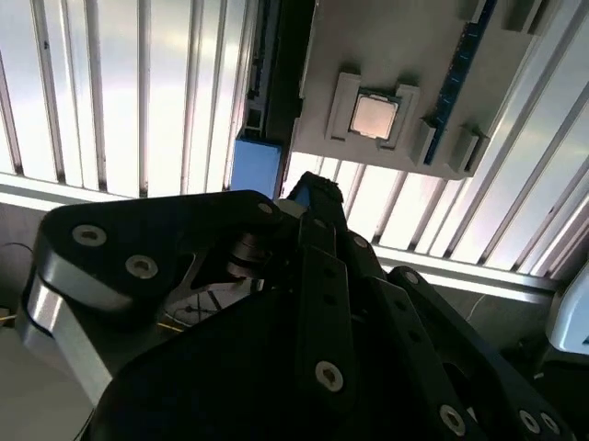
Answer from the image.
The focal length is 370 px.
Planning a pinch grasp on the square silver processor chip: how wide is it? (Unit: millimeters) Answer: 33
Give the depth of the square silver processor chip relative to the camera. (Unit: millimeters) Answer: 295
